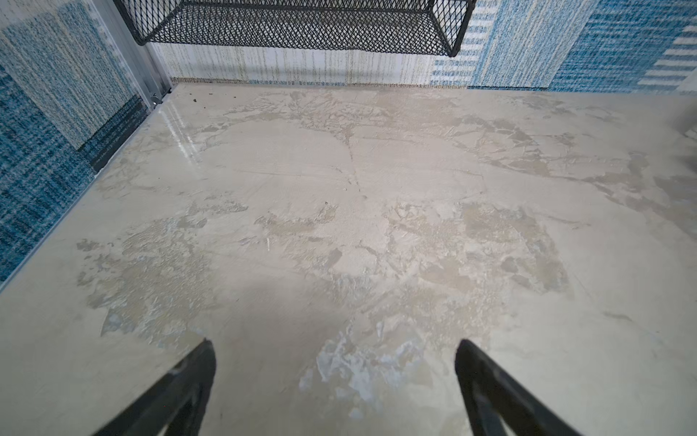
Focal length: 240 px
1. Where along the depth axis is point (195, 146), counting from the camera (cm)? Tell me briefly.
27.9 cm from the camera.
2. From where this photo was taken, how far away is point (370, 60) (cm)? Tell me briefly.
Roughly 37.0 cm from the viewpoint.
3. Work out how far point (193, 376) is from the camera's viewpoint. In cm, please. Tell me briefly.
Estimated at 7.5 cm.
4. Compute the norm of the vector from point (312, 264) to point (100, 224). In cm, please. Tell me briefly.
18.8 cm
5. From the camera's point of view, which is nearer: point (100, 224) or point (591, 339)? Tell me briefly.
That's point (591, 339).
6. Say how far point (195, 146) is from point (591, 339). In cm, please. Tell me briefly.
roughly 37.9 cm
